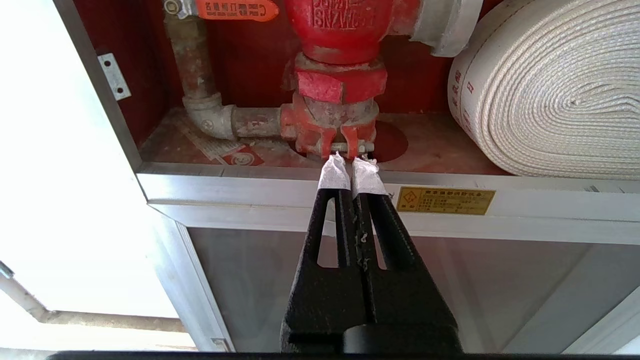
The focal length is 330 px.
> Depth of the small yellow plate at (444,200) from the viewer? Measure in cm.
Looks like 32.3cm.
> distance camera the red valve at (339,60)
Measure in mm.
It's 289mm away.
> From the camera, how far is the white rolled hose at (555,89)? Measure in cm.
It's 28.8cm away.
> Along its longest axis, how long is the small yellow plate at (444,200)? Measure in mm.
Somewhere around 91mm.
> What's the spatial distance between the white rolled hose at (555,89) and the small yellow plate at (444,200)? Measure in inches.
About 5.4in.
